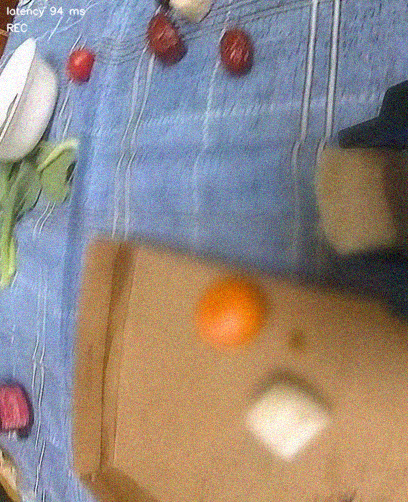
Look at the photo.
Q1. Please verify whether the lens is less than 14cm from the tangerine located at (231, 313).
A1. No

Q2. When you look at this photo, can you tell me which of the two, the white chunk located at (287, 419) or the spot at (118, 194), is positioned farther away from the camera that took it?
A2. The spot at (118, 194)

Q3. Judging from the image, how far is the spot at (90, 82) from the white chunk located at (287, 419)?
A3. 33.8cm

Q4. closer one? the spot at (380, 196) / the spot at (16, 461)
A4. The spot at (380, 196)

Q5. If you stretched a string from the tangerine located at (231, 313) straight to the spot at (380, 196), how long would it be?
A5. 11.1cm

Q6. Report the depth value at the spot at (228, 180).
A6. 23.6cm

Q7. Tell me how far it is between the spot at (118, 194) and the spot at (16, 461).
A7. 39.6cm

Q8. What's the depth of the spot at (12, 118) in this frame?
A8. 34.0cm

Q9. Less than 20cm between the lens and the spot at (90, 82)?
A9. No

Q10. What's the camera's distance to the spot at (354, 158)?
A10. 10.4cm

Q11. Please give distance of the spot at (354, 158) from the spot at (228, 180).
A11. 13.5cm

